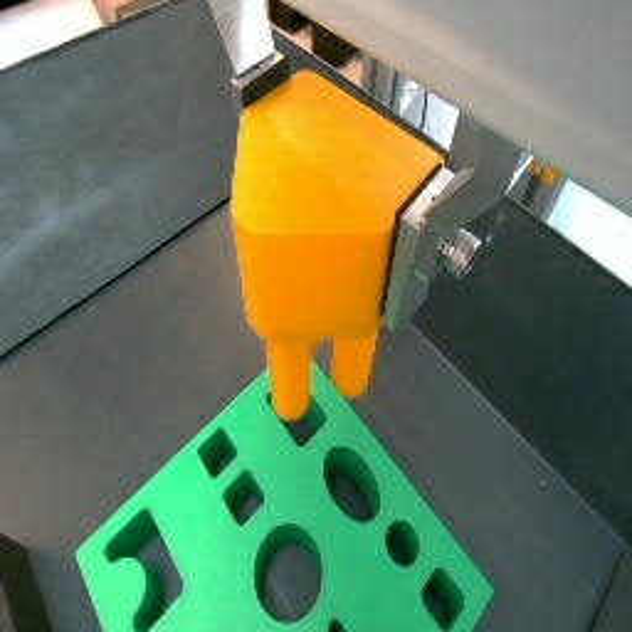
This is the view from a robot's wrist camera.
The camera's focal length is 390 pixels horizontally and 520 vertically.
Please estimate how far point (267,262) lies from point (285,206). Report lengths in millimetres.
Straight line: 14 mm.

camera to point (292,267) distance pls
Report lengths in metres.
Somewhere near 0.12 m.

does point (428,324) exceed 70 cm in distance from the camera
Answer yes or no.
No

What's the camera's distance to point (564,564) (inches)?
14 in or so.

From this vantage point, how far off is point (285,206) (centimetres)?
It's about 12 cm away.

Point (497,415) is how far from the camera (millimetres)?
414 mm or so.

